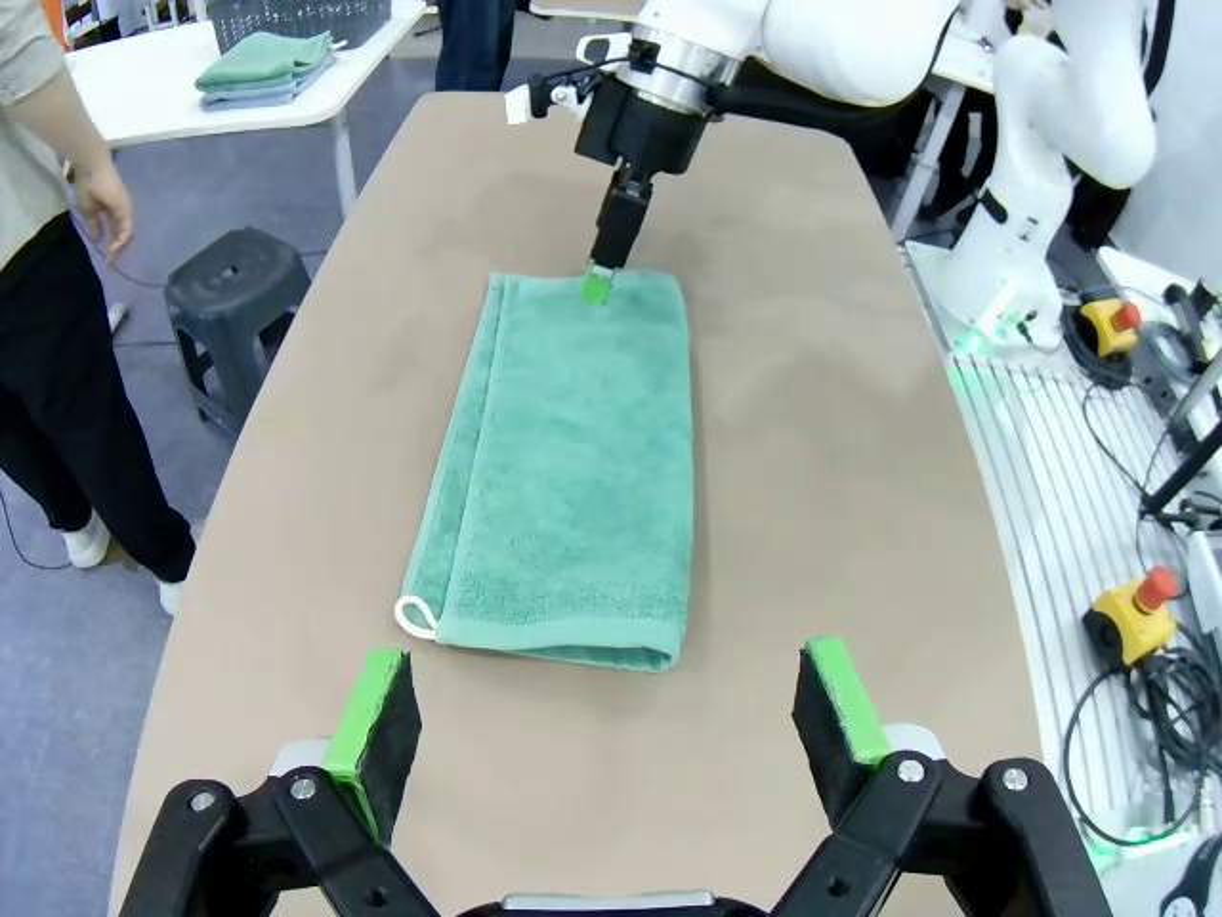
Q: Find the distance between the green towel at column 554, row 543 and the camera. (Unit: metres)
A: 0.450
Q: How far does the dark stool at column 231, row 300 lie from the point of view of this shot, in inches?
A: 48.4
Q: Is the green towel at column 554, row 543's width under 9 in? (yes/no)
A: yes
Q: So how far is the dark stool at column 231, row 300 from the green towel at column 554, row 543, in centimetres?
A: 113.5
